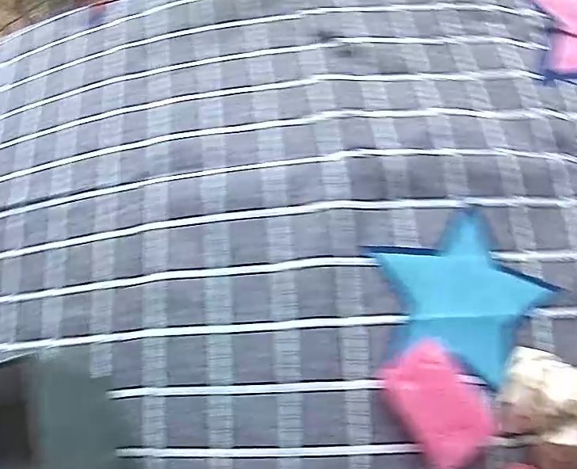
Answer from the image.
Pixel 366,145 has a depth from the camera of 34.7 centimetres.
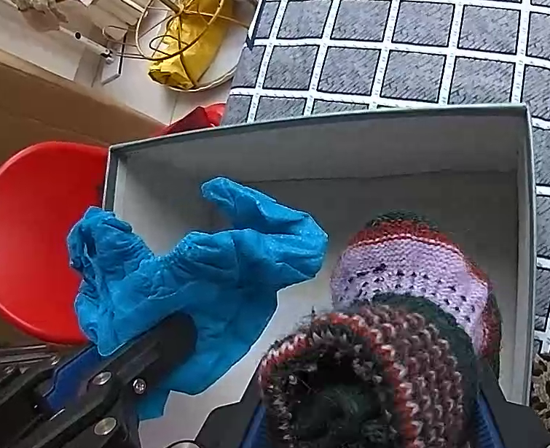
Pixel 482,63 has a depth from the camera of 23.5 centimetres.
